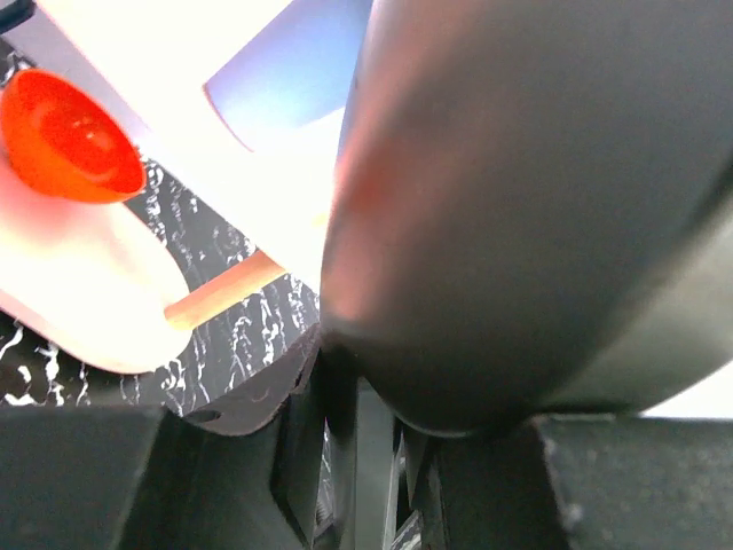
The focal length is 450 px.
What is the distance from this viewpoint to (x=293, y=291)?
2.750ft

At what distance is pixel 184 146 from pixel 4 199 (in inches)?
6.93

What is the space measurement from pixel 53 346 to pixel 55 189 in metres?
0.120

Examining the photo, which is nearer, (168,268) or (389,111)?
(389,111)

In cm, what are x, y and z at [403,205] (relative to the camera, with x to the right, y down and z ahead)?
(0.6, -1.1, 6.9)

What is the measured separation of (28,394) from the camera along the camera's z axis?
0.959 ft

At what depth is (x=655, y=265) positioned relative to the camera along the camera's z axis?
4.3 cm

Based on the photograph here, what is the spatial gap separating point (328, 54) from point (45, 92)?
22.8cm

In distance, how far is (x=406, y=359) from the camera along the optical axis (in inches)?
2.82

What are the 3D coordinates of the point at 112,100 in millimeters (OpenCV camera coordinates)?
(-321, -225, 554)

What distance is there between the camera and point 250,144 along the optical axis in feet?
1.074

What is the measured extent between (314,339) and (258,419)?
53mm

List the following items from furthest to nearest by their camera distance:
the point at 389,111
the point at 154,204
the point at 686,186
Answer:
the point at 154,204 → the point at 389,111 → the point at 686,186

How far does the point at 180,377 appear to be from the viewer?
0.434 metres

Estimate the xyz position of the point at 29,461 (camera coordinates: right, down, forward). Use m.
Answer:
(-0.026, 0.014, 0.034)

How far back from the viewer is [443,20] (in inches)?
2.42

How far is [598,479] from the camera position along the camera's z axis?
35 millimetres

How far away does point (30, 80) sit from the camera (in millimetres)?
324

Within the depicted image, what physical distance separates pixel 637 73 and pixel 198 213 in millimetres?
674

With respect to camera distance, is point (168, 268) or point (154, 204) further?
point (154, 204)

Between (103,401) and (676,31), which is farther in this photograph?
(103,401)

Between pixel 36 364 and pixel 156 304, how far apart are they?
116mm

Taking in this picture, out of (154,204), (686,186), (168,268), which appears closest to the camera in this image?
(686,186)
